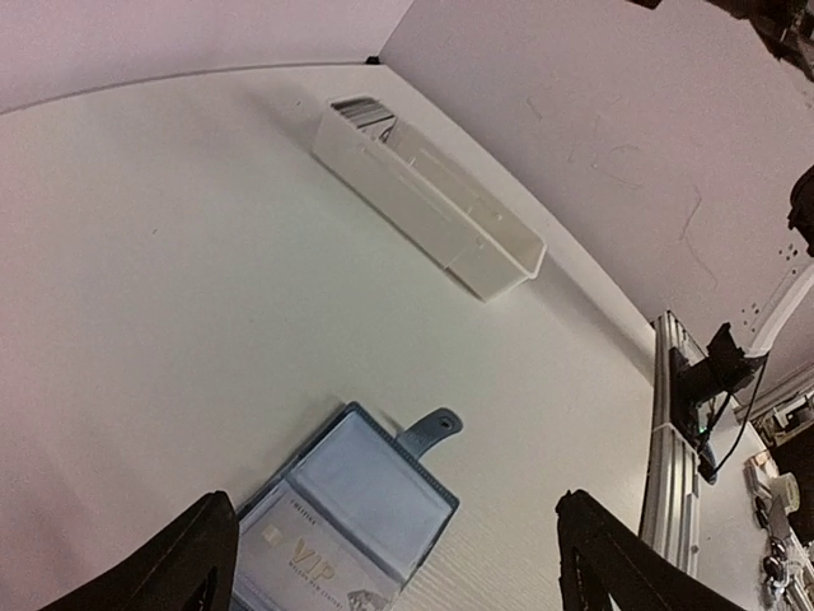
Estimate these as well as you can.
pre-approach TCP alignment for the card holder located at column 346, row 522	2.8 cm to the left, 12.8 cm down
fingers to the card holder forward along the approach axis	9.0 cm
